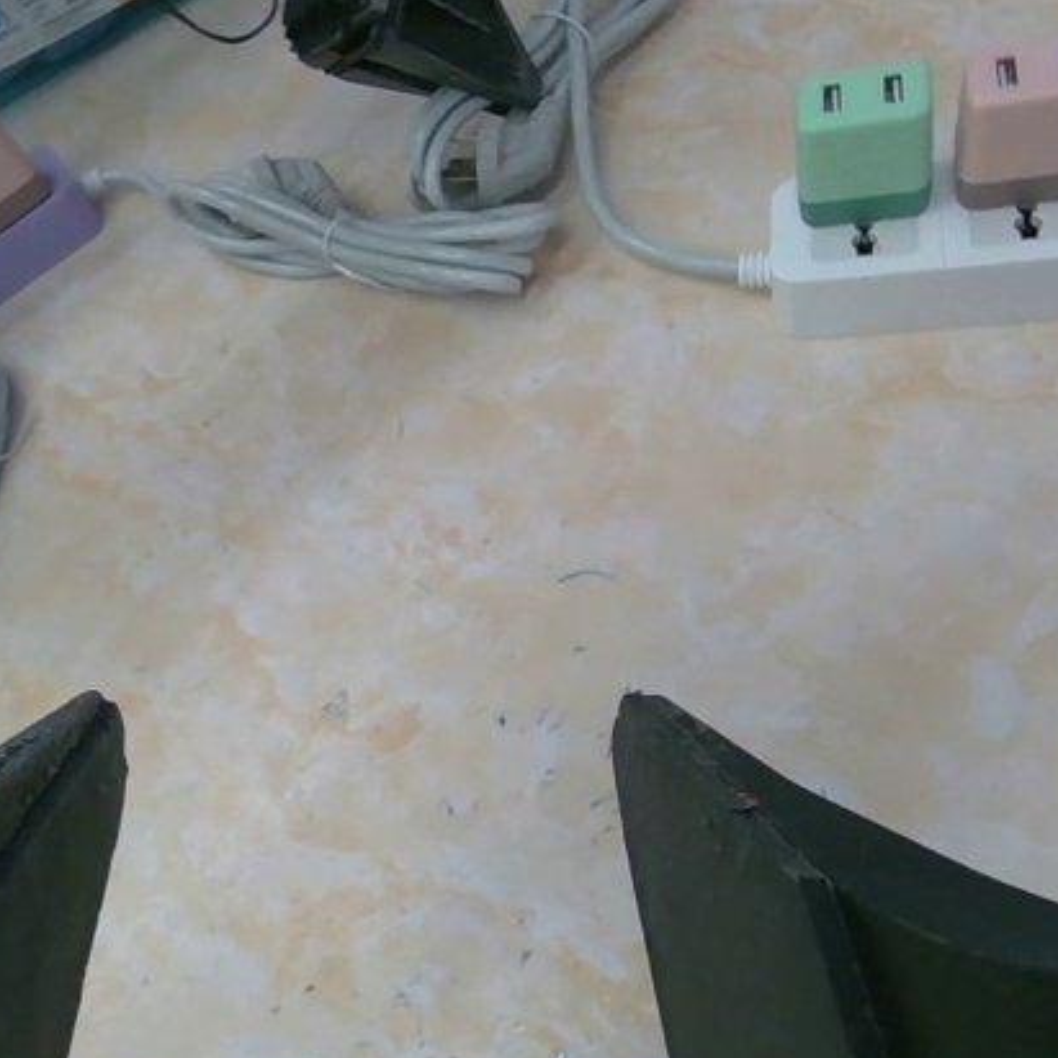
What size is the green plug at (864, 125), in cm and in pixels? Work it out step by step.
Real size ≈ 5.0 cm
Opposite edges: (864, 68), (864, 222)
Apparent size = 222 - 68 = 154 px
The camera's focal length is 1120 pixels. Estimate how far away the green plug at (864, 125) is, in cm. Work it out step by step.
Depth = focal length × real size / apparent size = 1120 × 5.0 / 154 = 36.4 cm
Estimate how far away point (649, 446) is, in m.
0.405
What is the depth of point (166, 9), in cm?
64.7
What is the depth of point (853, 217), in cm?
38.0
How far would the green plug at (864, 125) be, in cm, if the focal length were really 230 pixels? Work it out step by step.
Depth = focal length × real size / apparent size = 230 × 5.0 / 154 = 7.5 cm
